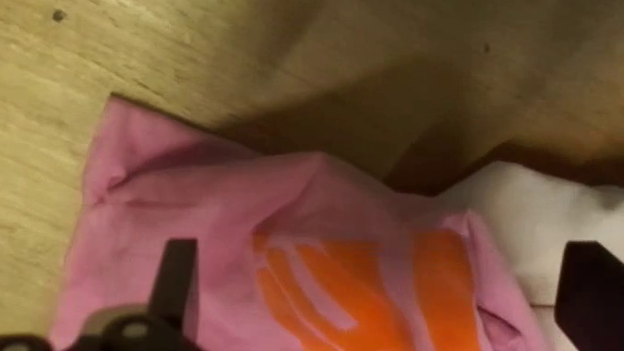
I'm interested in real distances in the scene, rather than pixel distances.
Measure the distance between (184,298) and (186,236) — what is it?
0.359 feet

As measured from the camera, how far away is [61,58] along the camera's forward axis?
0.239 m

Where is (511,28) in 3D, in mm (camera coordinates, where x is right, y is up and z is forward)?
(68, 51, 240)

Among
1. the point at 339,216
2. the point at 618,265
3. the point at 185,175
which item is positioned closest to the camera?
the point at 618,265

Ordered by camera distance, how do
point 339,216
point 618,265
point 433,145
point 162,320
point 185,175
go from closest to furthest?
point 162,320 < point 618,265 < point 339,216 < point 185,175 < point 433,145

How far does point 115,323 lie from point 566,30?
0.191 meters

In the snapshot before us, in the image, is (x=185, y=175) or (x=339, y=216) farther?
(x=185, y=175)

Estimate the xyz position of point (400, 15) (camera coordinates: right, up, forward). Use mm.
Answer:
(30, 55, 236)

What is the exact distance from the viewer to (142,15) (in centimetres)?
23.3

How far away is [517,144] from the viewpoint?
0.261 metres

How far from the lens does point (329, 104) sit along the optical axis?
0.824 ft

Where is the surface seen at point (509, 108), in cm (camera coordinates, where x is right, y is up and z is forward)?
(7.1, 2.5, 25.4)

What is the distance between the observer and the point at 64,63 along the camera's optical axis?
240 millimetres

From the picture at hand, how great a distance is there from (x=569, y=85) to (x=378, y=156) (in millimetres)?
72

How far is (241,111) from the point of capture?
25.1 centimetres

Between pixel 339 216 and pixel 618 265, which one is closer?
pixel 618 265

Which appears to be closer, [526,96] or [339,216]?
[339,216]

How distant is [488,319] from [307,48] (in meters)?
0.108

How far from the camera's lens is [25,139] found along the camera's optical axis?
25.4 centimetres

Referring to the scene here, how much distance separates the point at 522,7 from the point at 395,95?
5.1 cm

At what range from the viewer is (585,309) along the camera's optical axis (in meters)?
0.154

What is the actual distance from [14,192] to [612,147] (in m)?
0.232

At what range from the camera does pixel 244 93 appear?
9.78 inches
